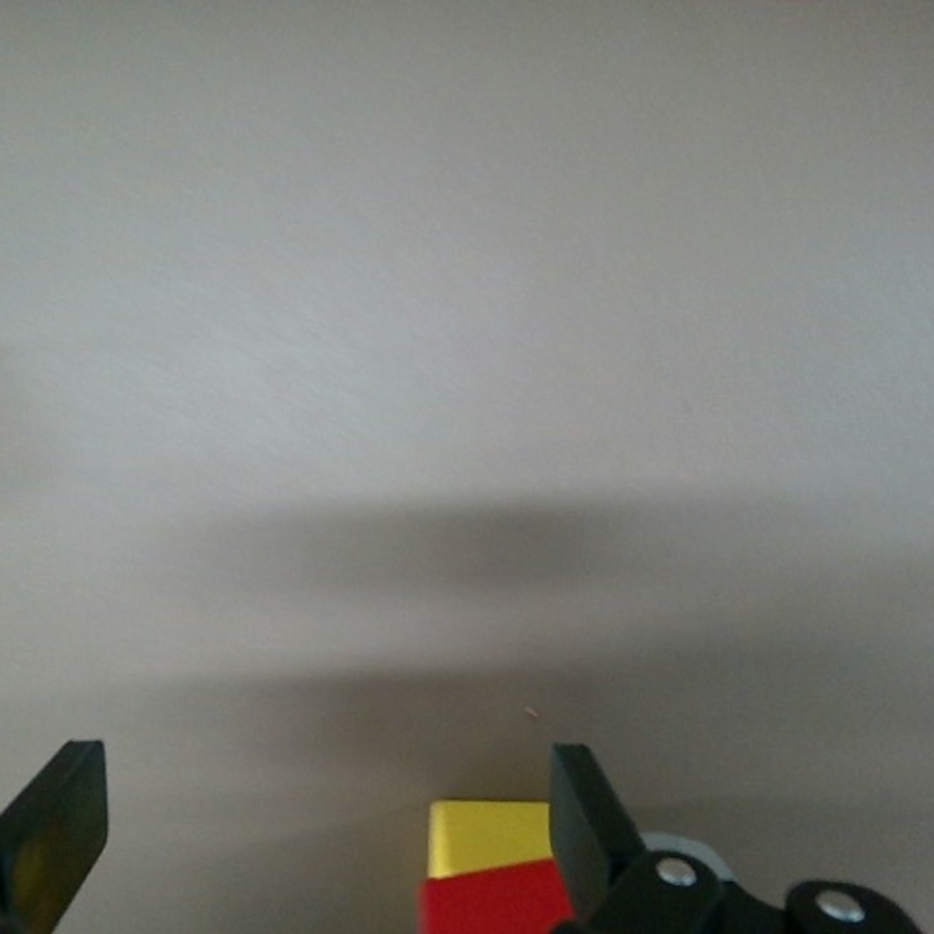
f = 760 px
- Can you see if the red block at pixel (499, 905) is left of the fingertips? Yes or no?
- no
- How far is the red block at pixel (499, 905) in front of your fingers, counting only the direction they point? A rough figure will do.
- It's 4 centimetres.
- If the gripper were to line up with the yellow block at pixel (489, 827), would it shift left or right?
- I'd say right.
- how far ahead of the gripper tips is the yellow block at pixel (489, 827) along its axis
A rough figure will do.
- Something like 9 centimetres.
